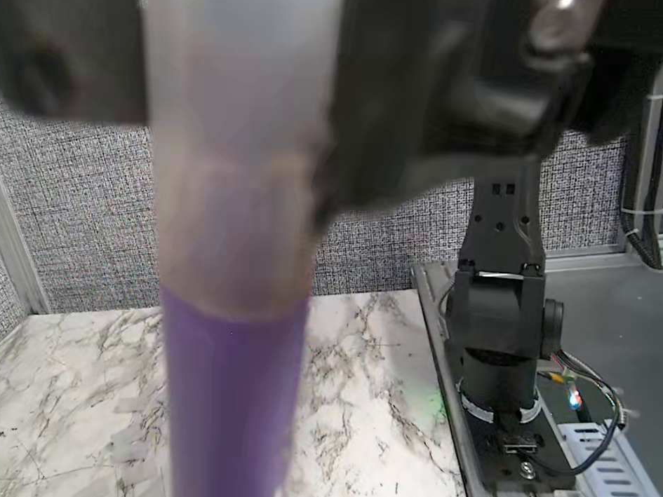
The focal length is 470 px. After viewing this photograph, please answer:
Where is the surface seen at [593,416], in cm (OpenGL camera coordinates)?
(23.6, -14.9, -51.5)

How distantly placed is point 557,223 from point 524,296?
39.0 cm

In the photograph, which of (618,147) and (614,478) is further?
(618,147)

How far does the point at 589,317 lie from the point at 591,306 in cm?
2.5

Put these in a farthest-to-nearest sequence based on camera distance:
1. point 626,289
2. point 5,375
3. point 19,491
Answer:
point 626,289 > point 5,375 > point 19,491

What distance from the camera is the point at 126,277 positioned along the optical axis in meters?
0.831

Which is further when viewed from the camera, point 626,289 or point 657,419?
point 626,289

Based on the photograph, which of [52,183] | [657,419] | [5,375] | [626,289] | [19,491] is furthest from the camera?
[52,183]

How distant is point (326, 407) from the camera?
1.764 feet

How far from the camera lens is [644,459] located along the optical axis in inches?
18.72

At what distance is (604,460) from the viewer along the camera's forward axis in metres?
0.473

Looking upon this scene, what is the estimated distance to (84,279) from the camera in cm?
83.3

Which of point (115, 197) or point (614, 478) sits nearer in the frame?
point (614, 478)

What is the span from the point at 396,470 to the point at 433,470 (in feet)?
0.107

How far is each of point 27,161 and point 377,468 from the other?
737mm

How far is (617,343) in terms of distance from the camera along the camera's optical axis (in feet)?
2.029

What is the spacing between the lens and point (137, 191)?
771 mm

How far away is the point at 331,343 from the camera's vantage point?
64.1 centimetres

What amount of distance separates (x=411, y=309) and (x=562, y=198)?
0.901 feet

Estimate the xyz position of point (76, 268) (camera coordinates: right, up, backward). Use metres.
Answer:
(-0.491, -0.037, -0.825)

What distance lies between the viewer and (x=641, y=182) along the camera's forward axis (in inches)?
29.58

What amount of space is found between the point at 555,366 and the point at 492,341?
0.155m

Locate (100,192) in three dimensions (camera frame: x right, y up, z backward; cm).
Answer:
(-40.9, 9.4, -77.0)
